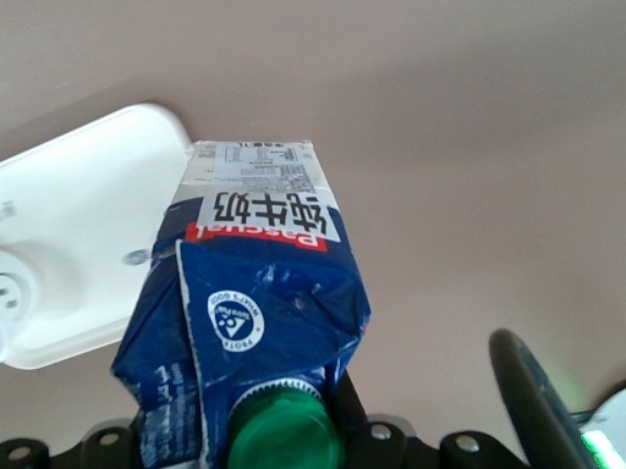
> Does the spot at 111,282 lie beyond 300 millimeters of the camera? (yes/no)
Yes
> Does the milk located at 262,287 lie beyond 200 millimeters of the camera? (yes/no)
No
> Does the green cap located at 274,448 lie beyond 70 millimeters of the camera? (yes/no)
Yes
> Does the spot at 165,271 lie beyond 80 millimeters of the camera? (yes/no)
Yes
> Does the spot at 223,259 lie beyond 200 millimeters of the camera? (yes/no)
No
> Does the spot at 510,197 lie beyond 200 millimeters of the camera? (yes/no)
Yes
